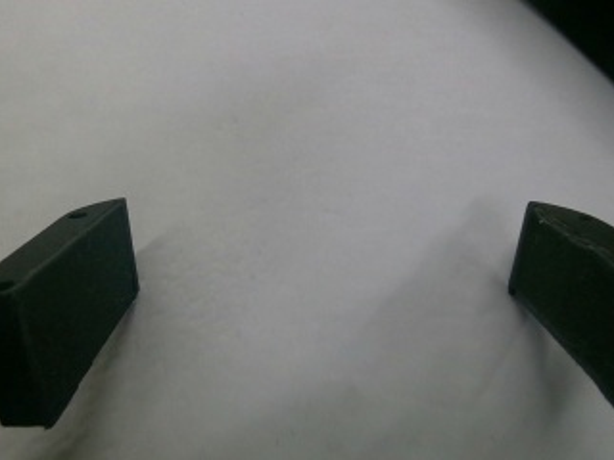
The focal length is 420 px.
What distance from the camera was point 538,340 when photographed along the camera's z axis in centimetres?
9.6

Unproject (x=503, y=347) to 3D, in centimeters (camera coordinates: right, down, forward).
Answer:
(4.5, 2.7, 9.5)

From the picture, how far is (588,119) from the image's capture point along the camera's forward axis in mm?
124

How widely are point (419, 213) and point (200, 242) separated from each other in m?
0.056

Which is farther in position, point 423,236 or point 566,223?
point 423,236

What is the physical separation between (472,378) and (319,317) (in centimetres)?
3.6

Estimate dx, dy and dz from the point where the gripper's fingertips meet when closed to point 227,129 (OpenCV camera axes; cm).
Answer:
(-2.5, -2.4, 0.9)

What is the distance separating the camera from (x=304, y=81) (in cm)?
12.6

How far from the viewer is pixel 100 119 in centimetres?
11.7

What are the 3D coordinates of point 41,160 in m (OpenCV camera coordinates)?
(-0.072, -0.019, 0.111)

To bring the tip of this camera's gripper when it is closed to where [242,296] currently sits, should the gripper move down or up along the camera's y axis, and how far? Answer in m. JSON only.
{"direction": "down", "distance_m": 0.020}

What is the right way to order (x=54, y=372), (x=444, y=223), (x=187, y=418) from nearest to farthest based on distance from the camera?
(x=54, y=372), (x=187, y=418), (x=444, y=223)

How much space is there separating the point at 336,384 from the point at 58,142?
9.8cm

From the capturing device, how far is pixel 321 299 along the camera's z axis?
0.098 metres

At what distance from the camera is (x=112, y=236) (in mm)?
81

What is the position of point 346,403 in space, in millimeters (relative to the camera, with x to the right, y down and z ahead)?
(8, 37, 89)

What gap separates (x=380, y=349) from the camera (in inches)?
3.70

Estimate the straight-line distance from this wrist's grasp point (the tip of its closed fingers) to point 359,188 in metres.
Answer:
0.014

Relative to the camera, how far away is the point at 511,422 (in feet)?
0.291

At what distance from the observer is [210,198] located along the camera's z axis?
0.108 m

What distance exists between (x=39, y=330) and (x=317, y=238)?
0.062 m

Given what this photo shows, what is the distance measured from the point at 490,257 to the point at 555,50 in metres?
0.080

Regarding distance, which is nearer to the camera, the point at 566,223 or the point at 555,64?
the point at 566,223

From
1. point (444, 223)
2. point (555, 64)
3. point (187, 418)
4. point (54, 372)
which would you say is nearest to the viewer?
point (54, 372)

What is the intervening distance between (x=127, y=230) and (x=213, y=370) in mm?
35

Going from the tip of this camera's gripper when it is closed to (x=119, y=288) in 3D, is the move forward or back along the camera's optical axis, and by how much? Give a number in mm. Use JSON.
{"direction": "back", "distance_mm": 25}
